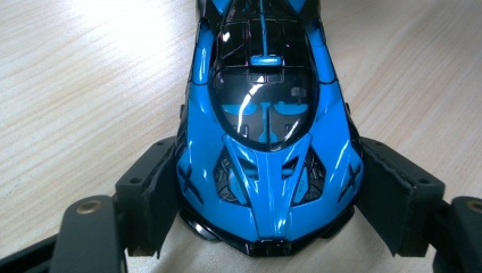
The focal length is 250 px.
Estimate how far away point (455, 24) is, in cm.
16.1
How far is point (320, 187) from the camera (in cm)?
7.6
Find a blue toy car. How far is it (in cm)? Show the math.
Pixel: (269, 164)
Endpoints: (180, 127), (355, 127)
Span in pixels = 355 − 180 = 175 px
True span ≈ 5.9 cm
Depth = focal length × true span ÷ span in pixels = 250 × 5.9 ÷ 175 = 8.4 cm
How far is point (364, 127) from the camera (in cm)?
12.0
